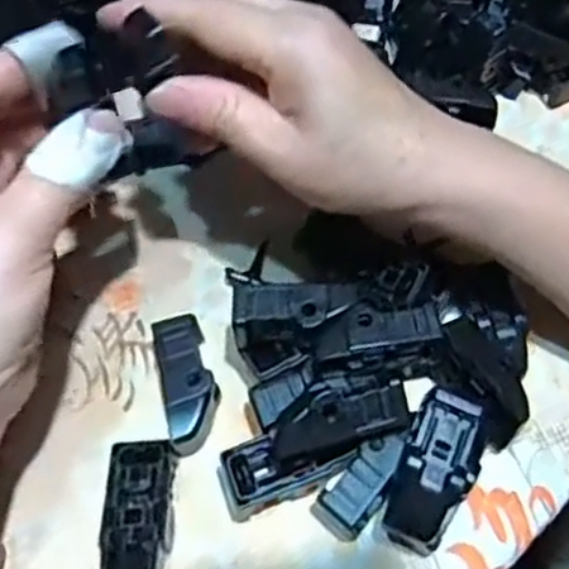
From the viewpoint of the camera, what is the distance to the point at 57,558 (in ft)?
1.091

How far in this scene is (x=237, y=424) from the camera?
1.147 feet

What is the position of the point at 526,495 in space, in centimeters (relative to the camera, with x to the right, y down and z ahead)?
(9.3, 7.9, 32.1)

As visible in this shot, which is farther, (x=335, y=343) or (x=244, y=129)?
(x=335, y=343)

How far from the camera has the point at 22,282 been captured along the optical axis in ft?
0.877

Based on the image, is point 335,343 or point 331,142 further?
point 335,343

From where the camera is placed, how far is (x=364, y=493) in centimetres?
31.0

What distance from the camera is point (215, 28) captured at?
273 mm

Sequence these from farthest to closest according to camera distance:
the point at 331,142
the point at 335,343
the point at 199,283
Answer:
the point at 199,283 → the point at 335,343 → the point at 331,142

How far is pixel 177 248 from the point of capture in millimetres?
384

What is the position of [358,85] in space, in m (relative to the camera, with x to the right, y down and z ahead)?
(0.024, -0.067, 0.271)

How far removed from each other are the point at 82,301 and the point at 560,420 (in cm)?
20.7

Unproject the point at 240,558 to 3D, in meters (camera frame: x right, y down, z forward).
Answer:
(-0.013, 0.097, 0.325)

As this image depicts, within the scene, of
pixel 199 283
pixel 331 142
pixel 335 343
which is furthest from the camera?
pixel 199 283

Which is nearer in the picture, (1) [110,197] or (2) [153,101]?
(2) [153,101]

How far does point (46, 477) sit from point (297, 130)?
0.551ft

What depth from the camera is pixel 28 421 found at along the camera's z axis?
0.357 m

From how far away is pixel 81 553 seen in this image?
0.333m

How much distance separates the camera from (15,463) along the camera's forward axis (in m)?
0.351

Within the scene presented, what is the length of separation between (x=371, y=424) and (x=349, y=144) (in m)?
0.100

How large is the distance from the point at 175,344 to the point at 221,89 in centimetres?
10.6

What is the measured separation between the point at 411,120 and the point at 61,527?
0.197 meters

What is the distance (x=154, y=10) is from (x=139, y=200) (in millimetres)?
132
